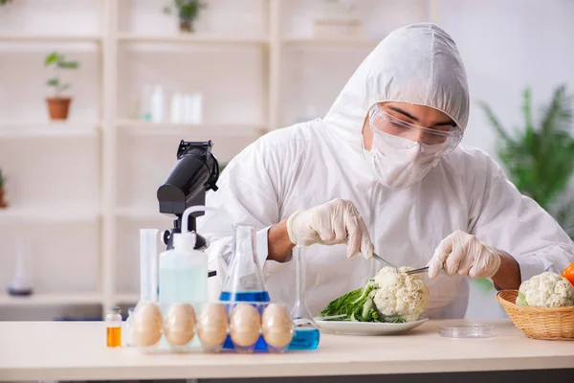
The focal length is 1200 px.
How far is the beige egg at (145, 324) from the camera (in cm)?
156.9
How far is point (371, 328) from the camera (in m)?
1.82
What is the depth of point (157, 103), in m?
4.37
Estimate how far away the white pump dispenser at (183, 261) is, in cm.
161.7
